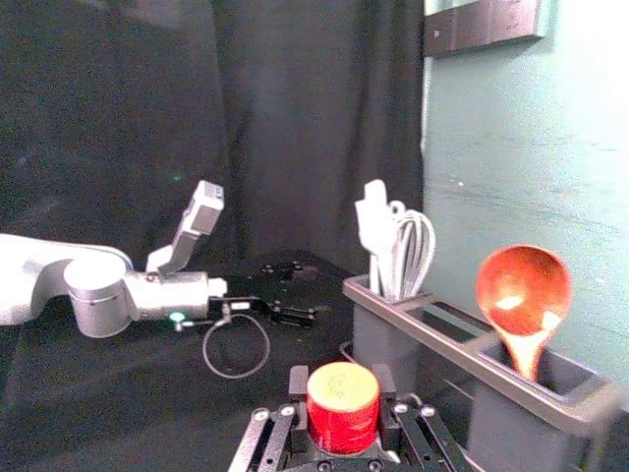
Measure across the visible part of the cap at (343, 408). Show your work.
Actual size ~ 2.8 cm
Edges: (307, 408), (379, 408)
Size in pixels = 379 - 307 = 72 px
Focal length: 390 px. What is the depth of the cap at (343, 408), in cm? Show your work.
Distance = focal length * actual size / size in pixels = 390 * 2.8 / 72 = 15.2 cm
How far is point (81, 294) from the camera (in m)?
0.405
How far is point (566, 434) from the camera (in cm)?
24.0
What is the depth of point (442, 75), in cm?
91.0
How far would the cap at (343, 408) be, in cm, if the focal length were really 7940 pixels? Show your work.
Distance = focal length * actual size / size in pixels = 7940 * 2.8 / 72 = 308.8 cm
